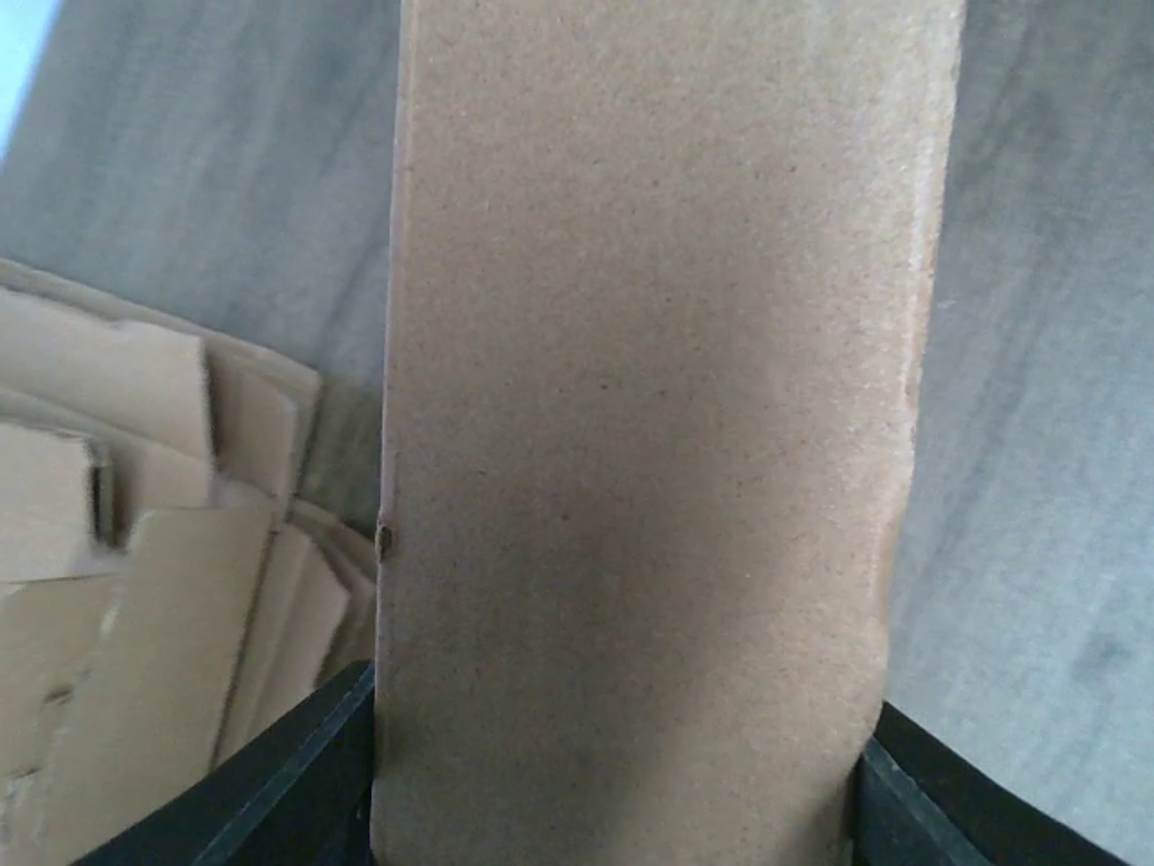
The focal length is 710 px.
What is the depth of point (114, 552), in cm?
30.9
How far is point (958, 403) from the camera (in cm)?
22.4
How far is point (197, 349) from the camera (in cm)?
30.5
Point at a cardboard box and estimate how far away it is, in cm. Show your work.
Position in the image: (668, 208)
Edges: (386, 419), (911, 441)
Apparent span = √((911 - 386)² + (441 - 419)²) = 525 px
Actual span ≈ 4.8 cm
Distance from the camera = focal length · actual span / apparent span = 710 · 4.8 / 525 = 6.5 cm
